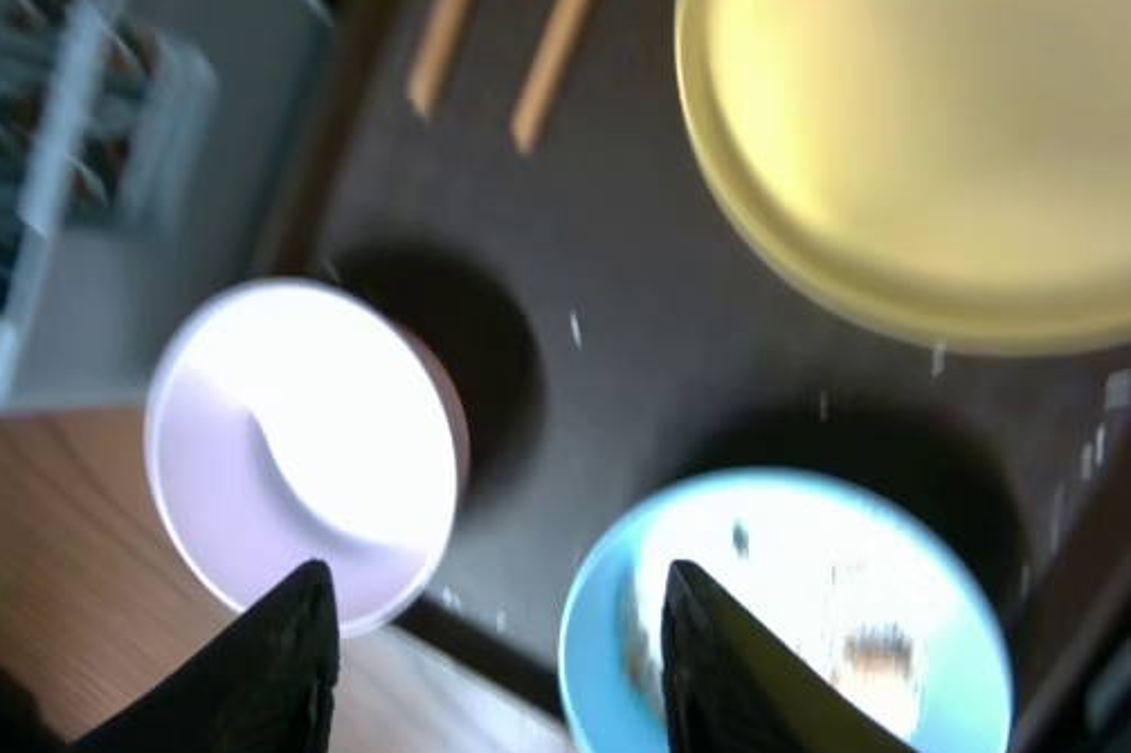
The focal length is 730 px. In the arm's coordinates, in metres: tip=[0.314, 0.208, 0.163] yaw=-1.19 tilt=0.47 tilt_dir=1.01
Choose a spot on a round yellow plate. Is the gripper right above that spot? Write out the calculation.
Round yellow plate: at (949, 104)
Spot straight below the gripper: (631, 431)
Error right in the image ≈ 0.094 m
Error up in the image ≈ 0.103 m
Image right, in the arm's axes = (cos(yaw), sin(yaw)) = (cos(-1.19), sin(-1.19)) = (0.372, -0.928)
Image up, in the arm's axes = (-sin(yaw), cos(yaw)) = (0.928, 0.372)
Move = error right × image right + error up × image up = 0.094 × (0.372, -0.928) + 0.103 × (0.928, 0.372) = (0.131, -0.049) m
New position = tip + move = (0.314, 0.208) + (0.131, -0.049) = (0.445, 0.159) m
Distance to move = √(0.131² + (-0.049)²) = 0.140 m
Lined up (within 0.02 m)? 0.140 ≥ 0.02, so no
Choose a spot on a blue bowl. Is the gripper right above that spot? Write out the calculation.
Blue bowl: at (963, 729)
Spot straight below the gripper: (631, 431)
Error right in the image ≈ 0.098 m
Error up in the image ≈ -0.077 m
Image right, in the arm's axes = (cos(yaw), sin(yaw)) = (cos(-1.19), sin(-1.19)) = (0.372, -0.928)
Image up, in the arm's axes = (-sin(yaw), cos(yaw)) = (0.928, 0.372)
Move = error right × image right + error up × image up = 0.098 × (0.372, -0.928) + (-0.077) × (0.928, 0.372) = (-0.035, -0.120) m
New position = tip + move = (0.314, 0.208) + (-0.035, -0.120) = (0.279, 0.088) m
Distance to move = √((-0.035)² + (-0.120)²) = 0.125 m
Lined up (within 0.02 m)? 0.125 ≥ 0.02, so no
